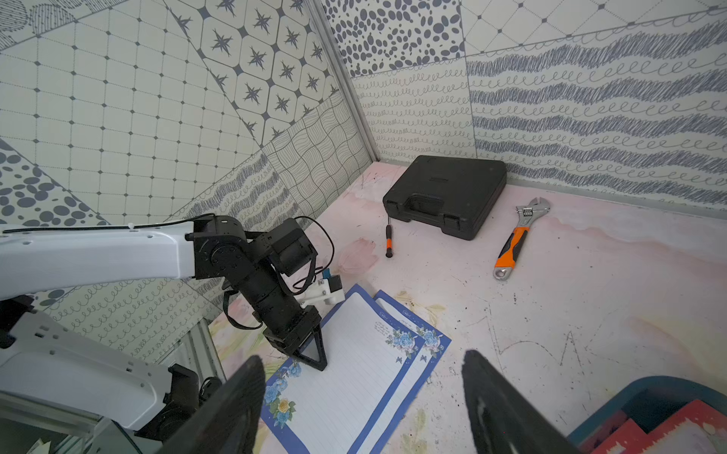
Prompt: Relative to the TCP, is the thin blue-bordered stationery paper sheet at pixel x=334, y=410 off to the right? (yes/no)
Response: No.

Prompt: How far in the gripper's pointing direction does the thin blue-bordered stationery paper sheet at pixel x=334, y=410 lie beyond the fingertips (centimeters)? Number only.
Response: 17.8

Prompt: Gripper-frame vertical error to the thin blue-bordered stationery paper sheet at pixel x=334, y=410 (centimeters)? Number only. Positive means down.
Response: 35.1

